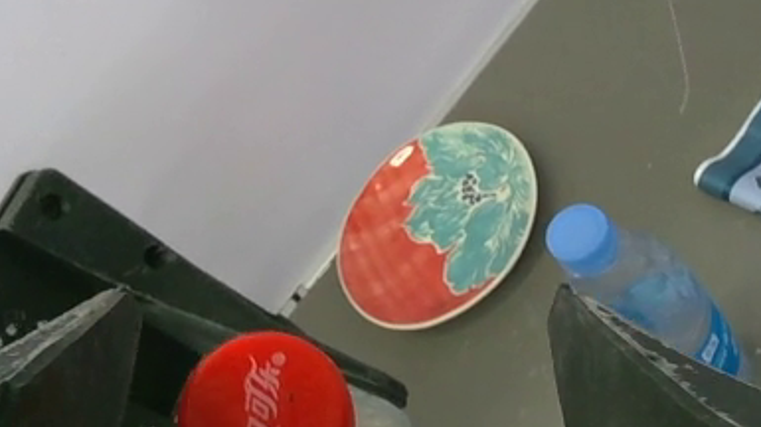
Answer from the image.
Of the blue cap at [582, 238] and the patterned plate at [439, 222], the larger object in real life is the patterned plate.
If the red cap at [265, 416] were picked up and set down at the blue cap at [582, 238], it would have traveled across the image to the right.
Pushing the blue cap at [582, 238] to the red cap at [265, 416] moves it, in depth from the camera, closer
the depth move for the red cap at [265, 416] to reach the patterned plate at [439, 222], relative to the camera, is farther
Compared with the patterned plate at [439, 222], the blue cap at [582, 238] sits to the right in the photo.
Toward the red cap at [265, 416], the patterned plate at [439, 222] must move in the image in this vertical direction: down.
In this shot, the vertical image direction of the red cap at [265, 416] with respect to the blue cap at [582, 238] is down.
